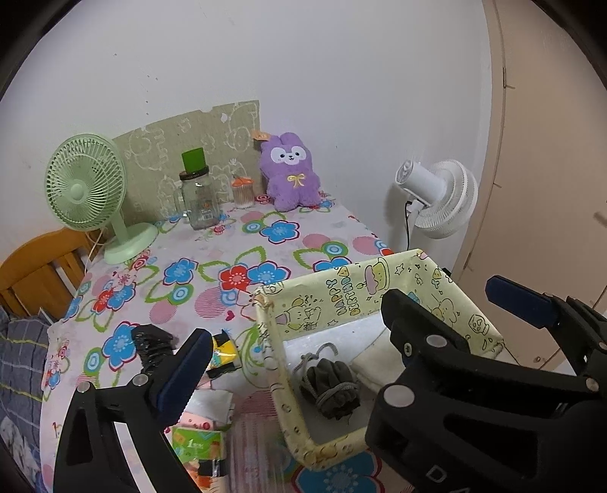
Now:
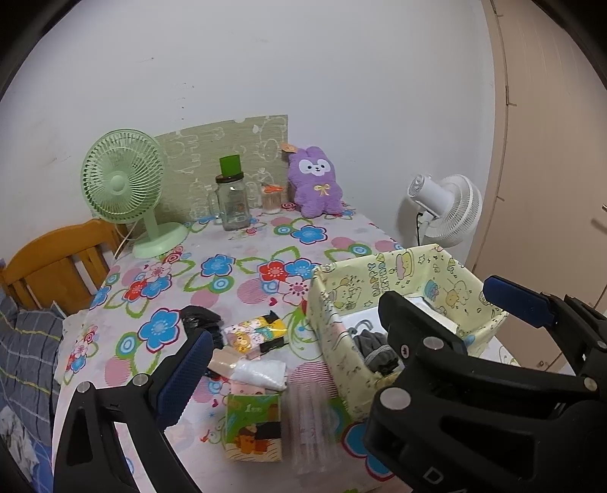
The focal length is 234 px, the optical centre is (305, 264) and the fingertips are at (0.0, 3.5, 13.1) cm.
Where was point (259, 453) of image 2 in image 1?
[203, 488]
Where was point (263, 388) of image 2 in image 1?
[210, 420]
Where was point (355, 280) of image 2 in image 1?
[312, 300]
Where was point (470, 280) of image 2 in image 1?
[459, 299]
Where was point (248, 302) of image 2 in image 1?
[204, 316]
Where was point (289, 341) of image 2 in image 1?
[242, 365]
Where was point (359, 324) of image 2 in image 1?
[320, 349]
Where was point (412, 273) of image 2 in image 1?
[387, 287]
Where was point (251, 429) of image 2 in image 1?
[194, 464]
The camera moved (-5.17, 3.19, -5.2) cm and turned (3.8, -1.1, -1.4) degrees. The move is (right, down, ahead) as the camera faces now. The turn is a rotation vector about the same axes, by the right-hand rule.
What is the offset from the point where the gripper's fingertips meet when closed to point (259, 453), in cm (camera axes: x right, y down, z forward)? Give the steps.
In image 1: (203, 488)
Lens distortion: too large to triangulate
Depth by eye ≈ 15.8 cm
Right of the camera ≈ -4.2 cm
Down from the camera ≈ 17.2 cm
Offset = (right, down, depth) − fingertips = (-4.2, 17.2, 15.8) − (0.0, 3.5, 13.1) = (-4.2, 13.7, 2.7) cm
Between the fingers? no
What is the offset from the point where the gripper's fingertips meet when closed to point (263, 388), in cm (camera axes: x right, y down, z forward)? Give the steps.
In image 1: (210, 420)
Lens distortion: too large to triangulate
Depth by eye ≈ 23.0 cm
Right of the camera ≈ -4.7 cm
Down from the camera ≈ 13.7 cm
Offset = (right, down, depth) − fingertips = (-4.7, 13.7, 23.0) − (0.0, 3.5, 13.1) = (-4.7, 10.2, 9.9) cm
Between the fingers? no
